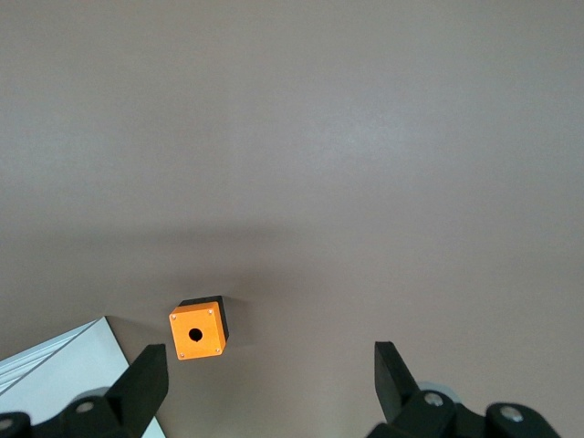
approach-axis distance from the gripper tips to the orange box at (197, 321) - 373 mm.
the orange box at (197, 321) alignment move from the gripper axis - 136 mm left, 142 mm down.
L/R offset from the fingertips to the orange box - 136 mm left.
